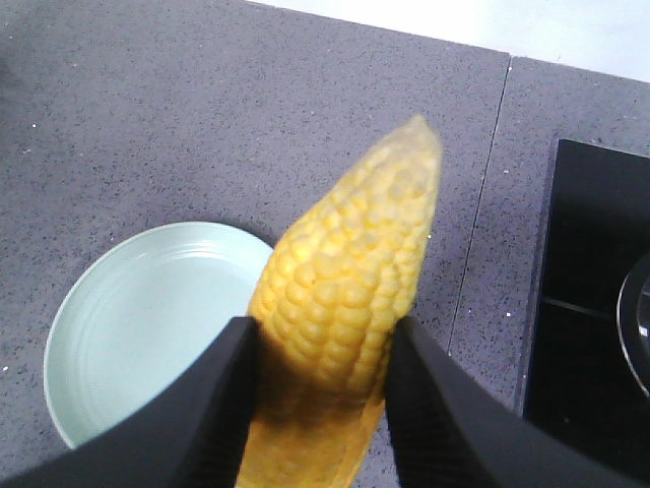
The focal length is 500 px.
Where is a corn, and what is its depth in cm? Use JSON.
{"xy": [337, 285], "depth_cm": 10.4}
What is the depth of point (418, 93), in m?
0.529
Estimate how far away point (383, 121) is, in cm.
51.2
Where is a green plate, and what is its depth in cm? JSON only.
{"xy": [154, 300], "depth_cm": 41.4}
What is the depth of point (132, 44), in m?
0.579
